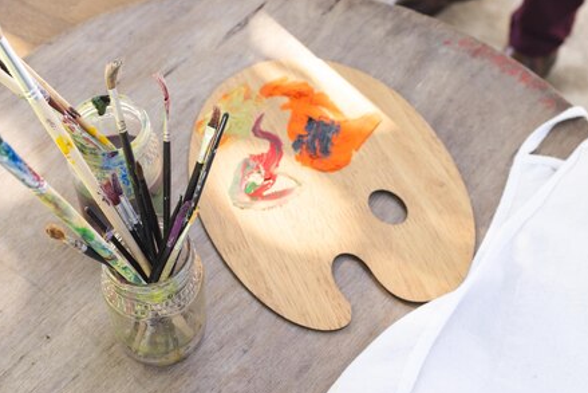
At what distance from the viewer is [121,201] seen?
0.63 meters

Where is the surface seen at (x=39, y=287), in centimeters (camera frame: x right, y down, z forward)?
(-29, 10, 83)

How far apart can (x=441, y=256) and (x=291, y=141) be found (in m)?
0.24

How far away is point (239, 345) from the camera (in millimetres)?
807

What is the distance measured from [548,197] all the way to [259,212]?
0.34 meters

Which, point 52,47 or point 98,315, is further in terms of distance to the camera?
point 52,47

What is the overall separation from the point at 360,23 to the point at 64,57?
43cm

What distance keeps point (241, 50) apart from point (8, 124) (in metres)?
0.33

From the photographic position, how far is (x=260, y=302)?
32.9 inches

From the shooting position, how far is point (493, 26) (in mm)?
2087

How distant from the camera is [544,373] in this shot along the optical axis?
75cm

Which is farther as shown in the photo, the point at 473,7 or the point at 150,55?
the point at 473,7

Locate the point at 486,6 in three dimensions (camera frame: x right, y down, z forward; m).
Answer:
(0.55, -0.54, 2.13)

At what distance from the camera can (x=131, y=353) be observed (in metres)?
0.78

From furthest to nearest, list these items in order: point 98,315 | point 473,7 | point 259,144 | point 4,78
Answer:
1. point 473,7
2. point 259,144
3. point 98,315
4. point 4,78

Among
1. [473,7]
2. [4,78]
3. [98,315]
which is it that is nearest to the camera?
[4,78]

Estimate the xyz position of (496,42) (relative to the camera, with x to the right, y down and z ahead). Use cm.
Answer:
(55, -42, 204)

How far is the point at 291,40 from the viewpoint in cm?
106

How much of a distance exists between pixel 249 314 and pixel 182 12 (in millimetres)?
490

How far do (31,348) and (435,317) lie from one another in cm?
42

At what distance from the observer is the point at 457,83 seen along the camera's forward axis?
1.03 m

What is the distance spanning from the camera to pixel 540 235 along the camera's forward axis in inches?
33.5

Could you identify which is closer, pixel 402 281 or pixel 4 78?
pixel 4 78
